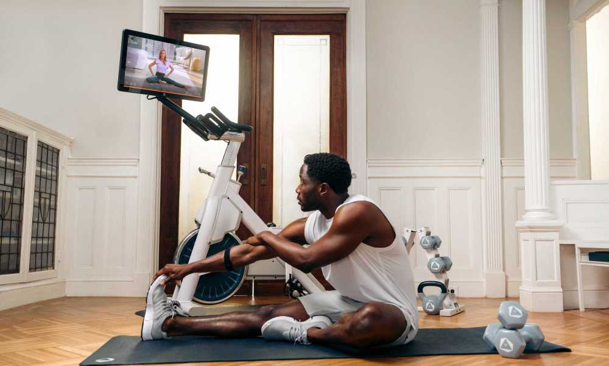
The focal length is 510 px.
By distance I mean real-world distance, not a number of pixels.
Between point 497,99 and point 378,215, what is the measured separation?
119 inches

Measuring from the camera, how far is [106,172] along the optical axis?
14.9 ft

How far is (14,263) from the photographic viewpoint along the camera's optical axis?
3633mm

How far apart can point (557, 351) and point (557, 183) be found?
1.91m

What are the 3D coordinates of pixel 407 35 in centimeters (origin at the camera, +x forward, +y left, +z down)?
(473, -95, -136)

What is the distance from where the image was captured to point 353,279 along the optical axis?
215cm

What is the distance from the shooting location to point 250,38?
479 centimetres

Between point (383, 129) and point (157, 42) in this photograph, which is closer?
point (157, 42)

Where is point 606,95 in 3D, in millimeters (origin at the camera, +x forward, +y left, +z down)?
(5410, -3182, -922)

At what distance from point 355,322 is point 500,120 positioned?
3.24 meters

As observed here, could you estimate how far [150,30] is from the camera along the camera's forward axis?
4648 millimetres

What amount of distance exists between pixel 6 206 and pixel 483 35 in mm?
4122

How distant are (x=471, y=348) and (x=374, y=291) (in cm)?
51

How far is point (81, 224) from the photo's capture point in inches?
177

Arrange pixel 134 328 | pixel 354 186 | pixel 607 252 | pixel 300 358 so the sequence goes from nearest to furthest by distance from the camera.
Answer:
pixel 300 358, pixel 134 328, pixel 607 252, pixel 354 186

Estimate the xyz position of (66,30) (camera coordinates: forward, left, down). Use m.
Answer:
(4.66, 2.17, -1.39)

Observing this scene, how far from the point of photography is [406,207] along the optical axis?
4.56m

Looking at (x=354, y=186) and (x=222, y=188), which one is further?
(x=354, y=186)

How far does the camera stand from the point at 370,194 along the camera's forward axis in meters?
4.56

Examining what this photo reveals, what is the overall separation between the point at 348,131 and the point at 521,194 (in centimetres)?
163

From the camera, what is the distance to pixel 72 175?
4508 mm

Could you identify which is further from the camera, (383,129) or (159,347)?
(383,129)

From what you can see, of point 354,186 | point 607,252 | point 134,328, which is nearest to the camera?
point 134,328
